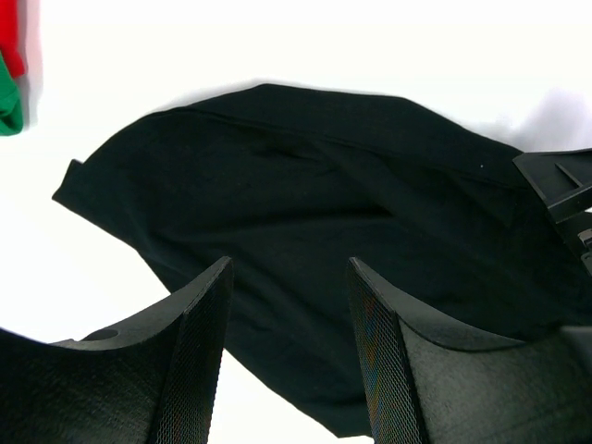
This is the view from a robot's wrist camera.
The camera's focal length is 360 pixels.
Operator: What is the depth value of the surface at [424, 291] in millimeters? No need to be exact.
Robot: 363 millimetres.
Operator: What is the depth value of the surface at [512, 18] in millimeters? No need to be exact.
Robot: 312 millimetres.
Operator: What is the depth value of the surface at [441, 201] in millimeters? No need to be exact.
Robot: 323 millimetres.
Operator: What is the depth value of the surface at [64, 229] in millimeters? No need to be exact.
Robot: 318 millimetres.
